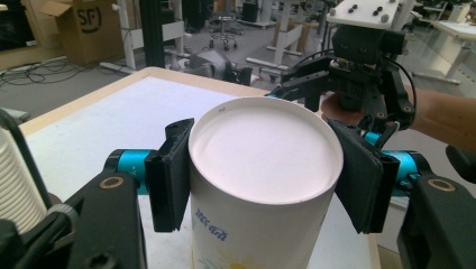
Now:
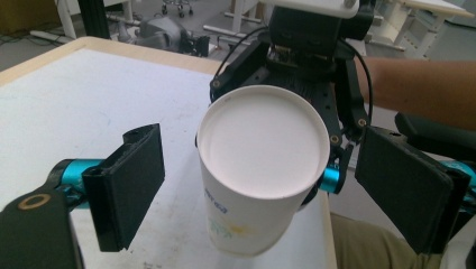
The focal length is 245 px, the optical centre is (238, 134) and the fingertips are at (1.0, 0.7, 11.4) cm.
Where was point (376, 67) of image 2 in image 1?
[429, 99]
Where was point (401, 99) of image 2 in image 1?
[460, 132]
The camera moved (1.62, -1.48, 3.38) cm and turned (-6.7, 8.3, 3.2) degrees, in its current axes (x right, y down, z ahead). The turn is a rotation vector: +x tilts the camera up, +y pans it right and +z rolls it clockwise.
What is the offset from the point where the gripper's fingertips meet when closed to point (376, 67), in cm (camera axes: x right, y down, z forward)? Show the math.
Match in image 1: (429, 99)
Lens distortion: small
Corrected for the turn = (429, 99) rotated by (6.7, -8.3, -3.2) degrees = (378, 65)
Parallax in x = 378 − 376 = 2 px, too small to triangulate
Estimated depth ≈ 27.0 cm
Right of the camera ≈ 15.4 cm
Down from the camera ≈ -7.4 cm
Offset = (right, down, depth) − fingertips = (15.4, -7.4, 27.0) − (1.0, 0.7, 11.4) = (14.4, -8.1, 15.6) cm
Between the fingers? no
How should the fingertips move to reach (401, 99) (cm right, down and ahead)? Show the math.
Match in image 1: (460, 132)
Lens distortion: small
Corrected for the turn = (460, 132) rotated by (6.7, -8.3, -3.2) degrees = (403, 95)
Parallax in y = 95 − 99 = -4 px, too small to triangulate
Estimated depth ≈ 28.3 cm
Right of the camera ≈ 19.1 cm
Down from the camera ≈ -4.1 cm
Offset = (right, down, depth) − fingertips = (19.1, -4.1, 28.3) − (1.0, 0.7, 11.4) = (18.1, -4.8, 16.9) cm
Between the fingers? no
